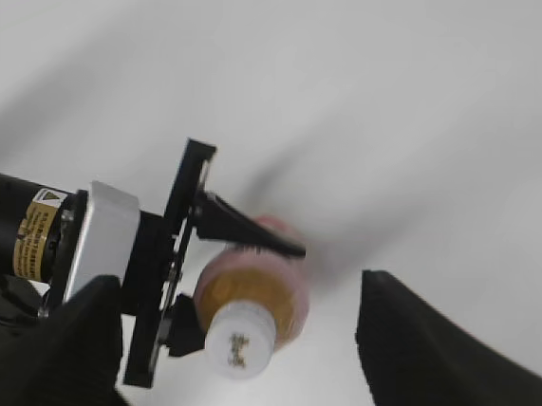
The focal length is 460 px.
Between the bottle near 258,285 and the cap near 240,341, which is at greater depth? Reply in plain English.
Of the bottle near 258,285 and the cap near 240,341, the camera is farther from the bottle.
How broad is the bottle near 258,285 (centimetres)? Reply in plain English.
The real width of the bottle near 258,285 is roughly 6.6 centimetres.
